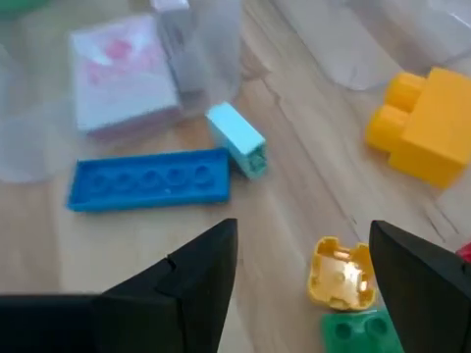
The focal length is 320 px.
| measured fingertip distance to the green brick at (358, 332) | 3 inches |
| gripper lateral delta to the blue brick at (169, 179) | Left 3 inches |
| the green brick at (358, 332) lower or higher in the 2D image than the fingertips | Lower |
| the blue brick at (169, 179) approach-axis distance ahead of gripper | 3 inches |
